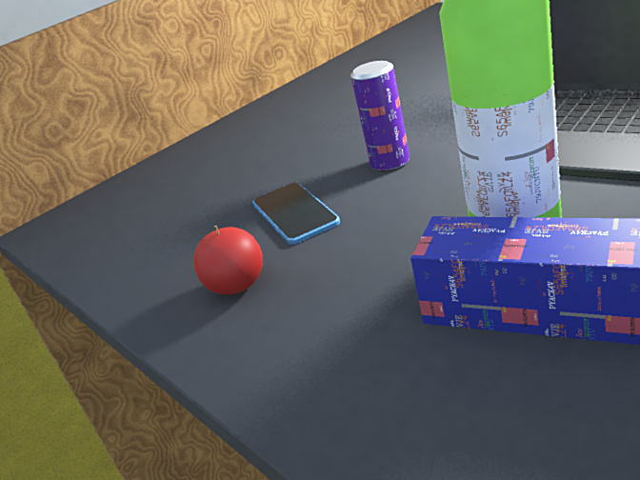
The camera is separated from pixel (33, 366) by 90 inches.
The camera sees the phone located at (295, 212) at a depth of 32 inches.
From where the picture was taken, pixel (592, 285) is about 20 inches away.
